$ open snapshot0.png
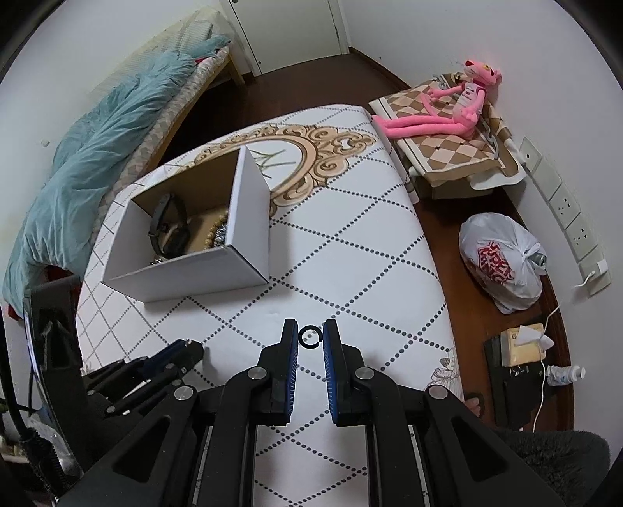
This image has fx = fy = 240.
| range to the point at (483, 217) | 53.0 cm |
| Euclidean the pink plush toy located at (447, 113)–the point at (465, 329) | 67.0 cm |
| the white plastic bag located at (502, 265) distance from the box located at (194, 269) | 55.5 cm |
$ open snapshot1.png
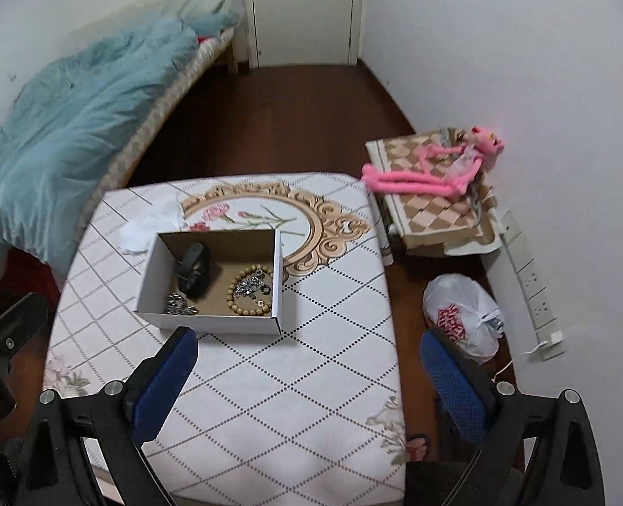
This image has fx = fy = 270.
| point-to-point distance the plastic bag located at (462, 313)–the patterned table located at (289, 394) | 52.8 cm |
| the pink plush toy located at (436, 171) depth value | 84.3 cm |
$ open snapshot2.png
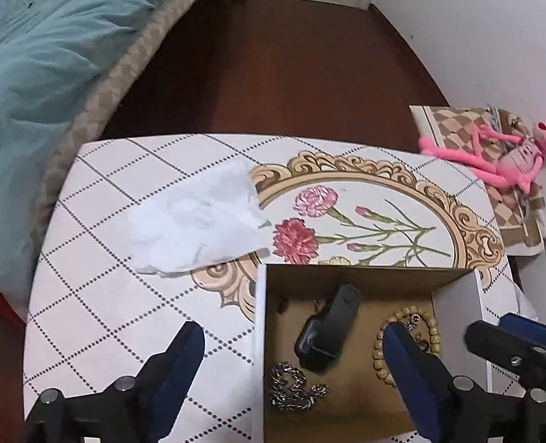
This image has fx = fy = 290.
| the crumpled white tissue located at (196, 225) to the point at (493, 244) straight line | 34.9 cm |
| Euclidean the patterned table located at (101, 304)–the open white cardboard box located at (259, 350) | 16.7 cm |
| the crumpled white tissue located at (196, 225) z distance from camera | 26.2 cm |
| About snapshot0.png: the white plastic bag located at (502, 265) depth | 39.7 cm |
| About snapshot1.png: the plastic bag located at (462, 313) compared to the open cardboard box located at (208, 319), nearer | The open cardboard box |
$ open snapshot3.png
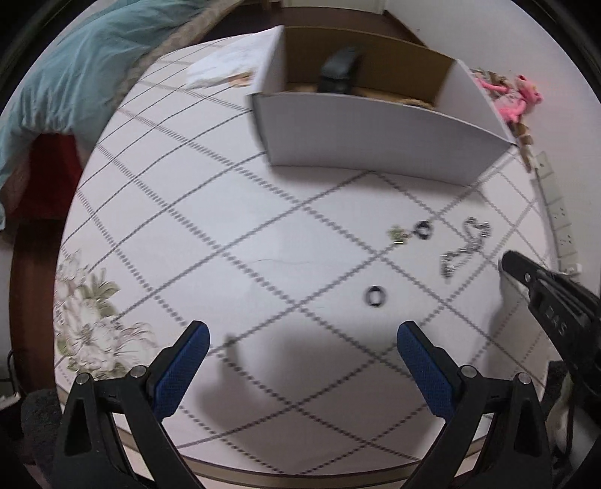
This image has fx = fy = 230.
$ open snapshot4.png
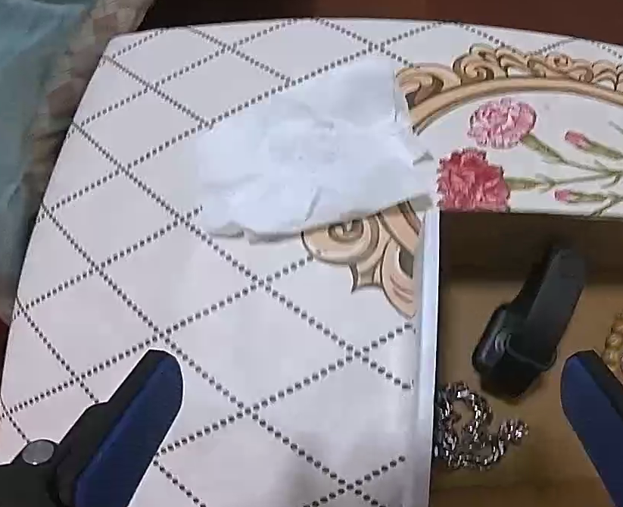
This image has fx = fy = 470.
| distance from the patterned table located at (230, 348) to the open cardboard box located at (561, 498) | 17.4 cm |
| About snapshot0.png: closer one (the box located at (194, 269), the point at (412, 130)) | The box located at (194, 269) |
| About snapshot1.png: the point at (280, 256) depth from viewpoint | 33.5 cm |
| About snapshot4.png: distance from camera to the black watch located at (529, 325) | 17.3 cm |
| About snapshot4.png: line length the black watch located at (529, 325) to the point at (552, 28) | 95.1 cm |
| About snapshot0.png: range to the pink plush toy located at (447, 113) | 57.5 cm |
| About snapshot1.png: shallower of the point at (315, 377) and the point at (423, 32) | The point at (315, 377) |
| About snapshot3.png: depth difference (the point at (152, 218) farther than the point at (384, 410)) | 3.3 cm |
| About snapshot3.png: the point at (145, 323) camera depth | 13.7 cm |
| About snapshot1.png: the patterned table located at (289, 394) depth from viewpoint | 29.7 cm |
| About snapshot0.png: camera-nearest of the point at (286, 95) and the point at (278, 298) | The point at (278, 298) |
